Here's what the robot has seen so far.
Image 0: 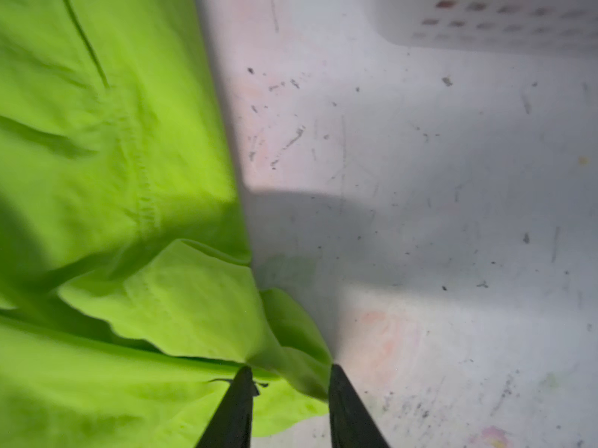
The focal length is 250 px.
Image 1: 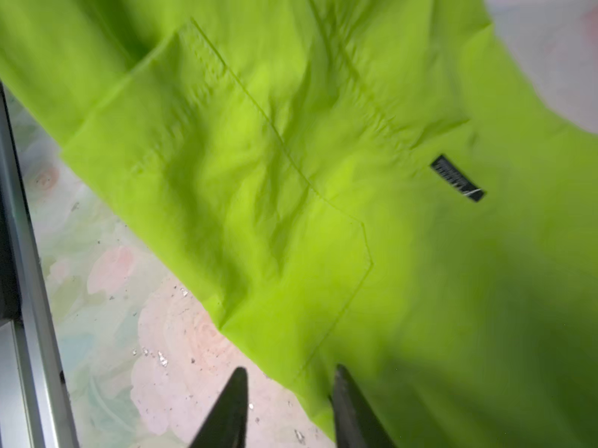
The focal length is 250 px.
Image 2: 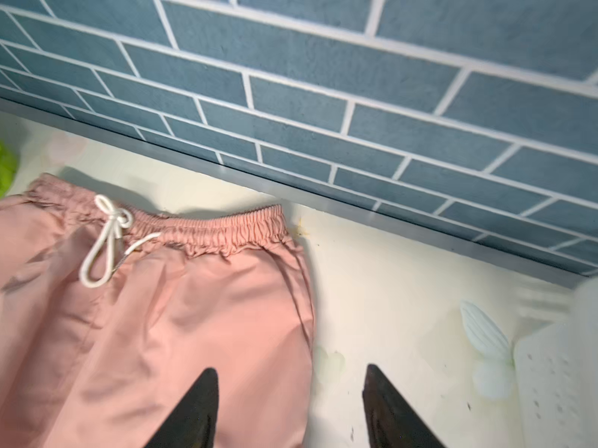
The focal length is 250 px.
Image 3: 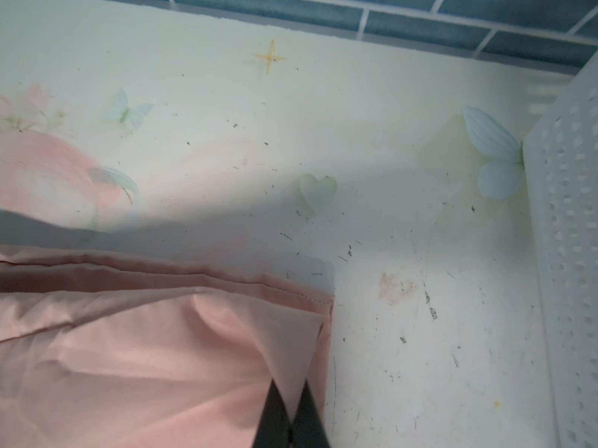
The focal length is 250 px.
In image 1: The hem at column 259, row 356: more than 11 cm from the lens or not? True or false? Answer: true
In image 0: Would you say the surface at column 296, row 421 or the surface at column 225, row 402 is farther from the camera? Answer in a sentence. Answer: Between the surface at column 296, row 421 and the surface at column 225, row 402, the one lying at greater depth is the surface at column 296, row 421.
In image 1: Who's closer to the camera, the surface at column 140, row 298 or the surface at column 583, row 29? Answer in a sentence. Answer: Depth-wise, of the surface at column 140, row 298 and the surface at column 583, row 29, the nearer is the surface at column 140, row 298.
